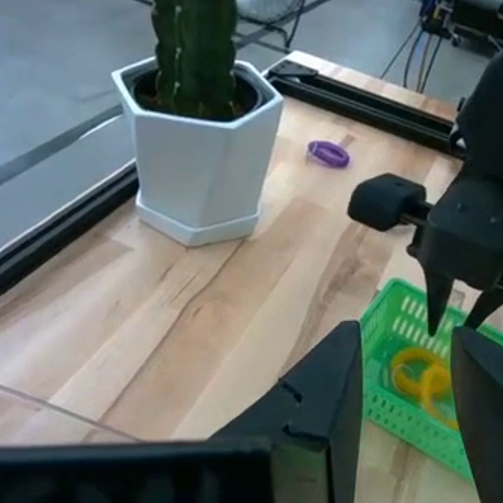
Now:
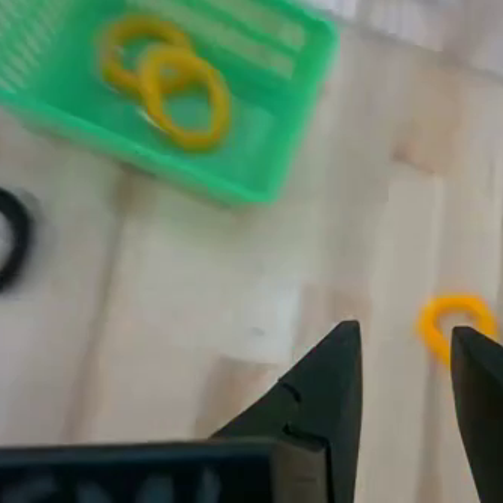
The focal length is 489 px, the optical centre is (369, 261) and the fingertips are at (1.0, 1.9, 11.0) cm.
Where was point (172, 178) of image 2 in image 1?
[433, 451]
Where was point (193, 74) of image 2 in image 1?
[447, 385]
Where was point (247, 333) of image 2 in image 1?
out of view
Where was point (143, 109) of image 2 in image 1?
[420, 405]
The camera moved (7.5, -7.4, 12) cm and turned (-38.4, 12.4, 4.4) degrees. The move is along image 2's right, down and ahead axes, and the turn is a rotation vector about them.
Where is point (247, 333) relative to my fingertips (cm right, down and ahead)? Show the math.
Same point in image 1: out of view, so can't triangulate
Depth by eye ≈ 26.9 cm
Right of the camera = (x − centre x) × depth / focal length = (247 − 369) × 26.9 / 489 = -6.7 cm
Down from the camera = (y − centre y) × depth / focal length = (333 − 261) × 26.9 / 489 = 4.0 cm
Offset = (right, down, depth) − fingertips = (-6.7, 4.0, 26.9) − (1.0, 1.9, 11.0) = (-7.7, 2.1, 15.9) cm
If I closed now, would that point be between the fingertips? no
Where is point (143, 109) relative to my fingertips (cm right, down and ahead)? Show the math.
Same point in image 1: (420, 405)
Lens distortion: small
With the camera's turn undone = (420, 405) rotated by (38.4, -12.4, -4.4) degrees = (307, 62)
Disparity in x = 307 − 143 = 164 px
Pixels from centre = 307 − 369 = -62 px
Depth = (focal length × move right − pixels from centre × move ahead) / disparity = (489 × 7.5 − (-62) × 12) / 164 = (3667.5 − (-744)) / 164 = 4411.5 / 164 = 26.9 cm
Right of the camera ≈ -12.5 cm
Down from the camera ≈ -8.5 cm
Offset = (right, down, depth) − fingertips = (-12.5, -8.5, 26.9) − (1.0, 1.9, 11.0) = (-13.5, -10.4, 15.9) cm
If I closed now, would that point be between the fingertips? no
